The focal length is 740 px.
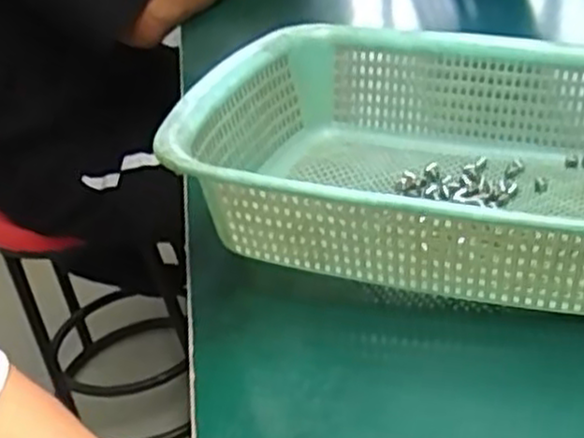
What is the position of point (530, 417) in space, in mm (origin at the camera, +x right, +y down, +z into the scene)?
(113, 94, 330)

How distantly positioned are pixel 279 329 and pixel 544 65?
26.1 centimetres

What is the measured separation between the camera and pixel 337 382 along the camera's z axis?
0.36 meters

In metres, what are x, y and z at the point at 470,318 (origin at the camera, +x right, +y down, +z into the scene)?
(0.102, 0.057, 0.407)

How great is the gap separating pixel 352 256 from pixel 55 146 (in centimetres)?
70.3

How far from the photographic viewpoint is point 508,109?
0.53 meters

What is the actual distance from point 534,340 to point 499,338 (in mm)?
19

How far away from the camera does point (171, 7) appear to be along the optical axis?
2.964 feet

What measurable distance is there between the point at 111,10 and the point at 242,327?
531 millimetres

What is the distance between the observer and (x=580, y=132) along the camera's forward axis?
1.646 feet

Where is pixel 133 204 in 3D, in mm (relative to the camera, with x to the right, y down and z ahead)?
(-214, -13, 1054)

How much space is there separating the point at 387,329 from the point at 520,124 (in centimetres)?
20.9

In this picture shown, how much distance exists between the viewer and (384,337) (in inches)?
15.90

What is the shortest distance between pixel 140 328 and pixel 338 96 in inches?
42.34

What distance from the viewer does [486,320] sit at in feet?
1.32

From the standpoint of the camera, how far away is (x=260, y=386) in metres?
0.36

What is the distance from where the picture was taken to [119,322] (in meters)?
1.51

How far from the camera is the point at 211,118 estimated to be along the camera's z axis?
18.18 inches
